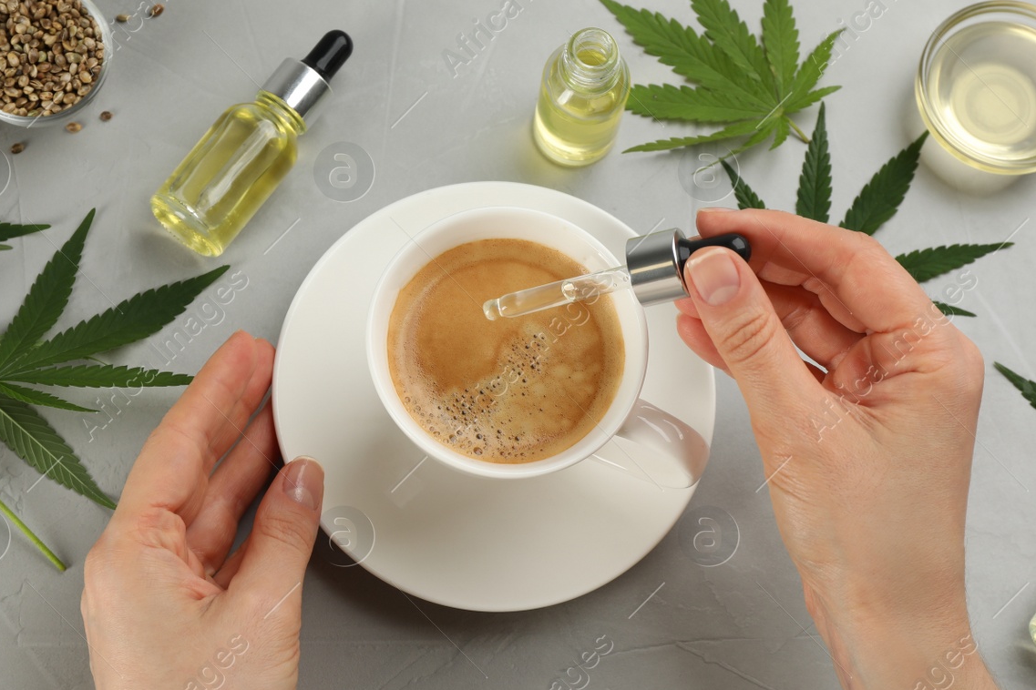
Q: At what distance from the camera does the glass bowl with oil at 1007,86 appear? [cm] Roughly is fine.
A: 43
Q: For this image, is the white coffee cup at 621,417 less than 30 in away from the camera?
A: Yes
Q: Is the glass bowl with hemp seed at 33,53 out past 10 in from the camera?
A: Yes
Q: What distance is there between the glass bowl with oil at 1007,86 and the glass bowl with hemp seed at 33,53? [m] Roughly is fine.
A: 0.36
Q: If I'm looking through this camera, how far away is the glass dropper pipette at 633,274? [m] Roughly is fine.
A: 0.33
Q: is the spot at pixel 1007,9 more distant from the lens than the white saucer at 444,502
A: Yes
